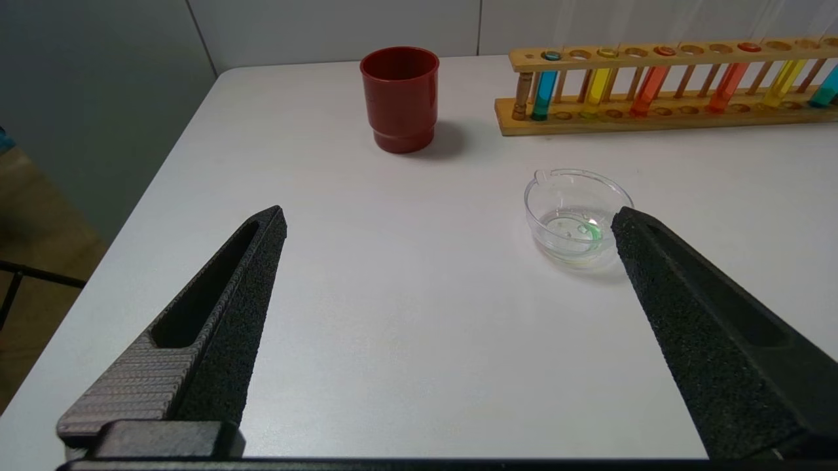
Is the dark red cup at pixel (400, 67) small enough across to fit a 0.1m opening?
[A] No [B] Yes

B

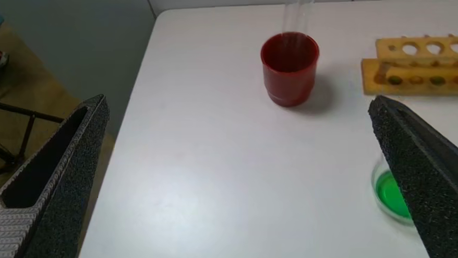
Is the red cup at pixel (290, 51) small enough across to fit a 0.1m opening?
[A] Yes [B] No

A

